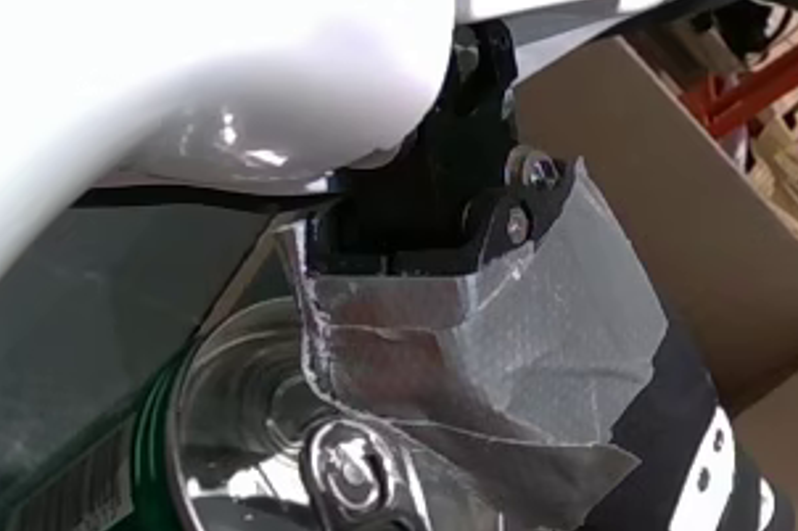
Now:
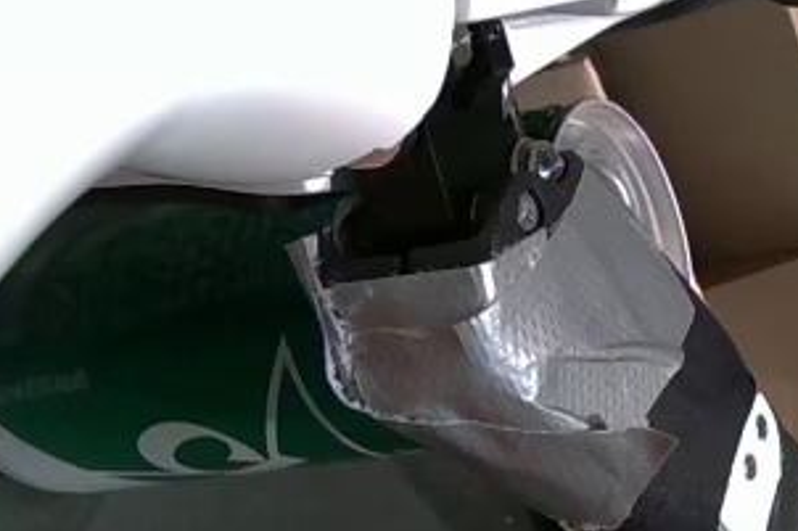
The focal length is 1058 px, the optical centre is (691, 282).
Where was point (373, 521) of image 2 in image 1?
out of view
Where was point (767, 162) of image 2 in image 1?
[736, 280]
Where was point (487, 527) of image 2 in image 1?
out of view
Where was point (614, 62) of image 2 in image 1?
hidden
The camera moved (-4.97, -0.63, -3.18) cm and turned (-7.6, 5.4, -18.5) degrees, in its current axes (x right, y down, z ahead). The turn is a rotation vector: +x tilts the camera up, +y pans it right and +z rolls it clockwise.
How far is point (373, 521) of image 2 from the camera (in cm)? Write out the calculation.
In image 1: out of view, so can't triangulate
Depth ≈ 28.6 cm
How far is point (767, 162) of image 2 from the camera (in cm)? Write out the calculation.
In image 1: (736, 280)
Lens distortion: small
Corrected for the turn = (736, 280) rotated by (7.6, -5.4, 18.5) degrees = (659, 140)
Disparity in x = 659 - 767 = -108 px
Pixels from centre = 659 - 691 = -32 px
Depth = (focal length * move right - pixels from centre * move ahead) / disparity = (1058 * (-4.97) - (-32) * (-3.18)) / (-108) = (-5258.26 - 101.76) / (-108) = -5360.02 / (-108) = 49.6 cm
